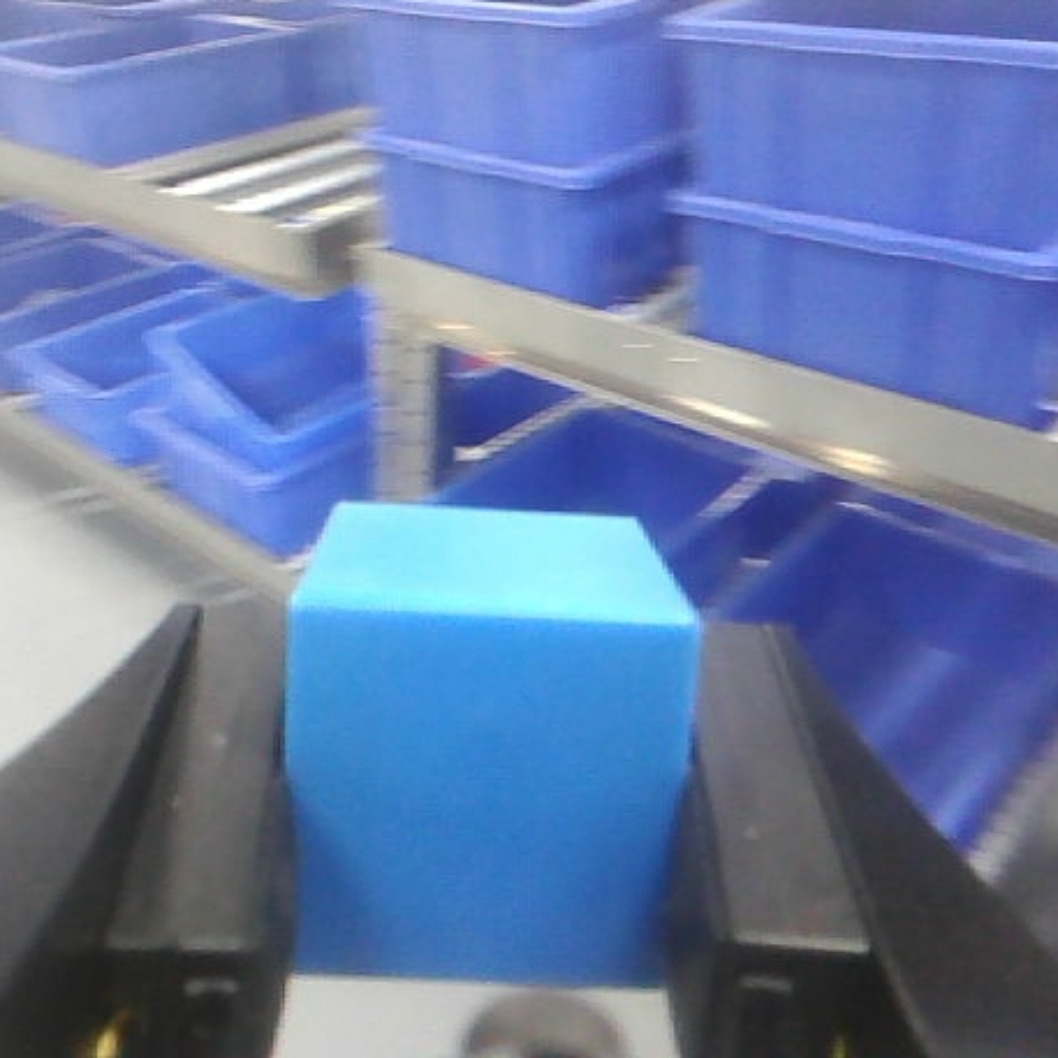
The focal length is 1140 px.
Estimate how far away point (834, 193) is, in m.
0.952
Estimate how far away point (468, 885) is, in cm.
9.9
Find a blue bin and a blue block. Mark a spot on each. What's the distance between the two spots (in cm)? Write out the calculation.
Blue bin: pixel (961, 96), depth ~ 85.6 cm
Blue block: pixel (491, 663), depth ~ 9.2 cm
Offset in the image plane ~ 46.6 cm
Depth offset = 85.6 - 9.2 = 76.4 cm
Total distance = sqrt(offset in the image plane**2 + depth offset**2) = sqrt(46.6**2 + 76.4**2) = 89.5 cm
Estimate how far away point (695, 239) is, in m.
1.081
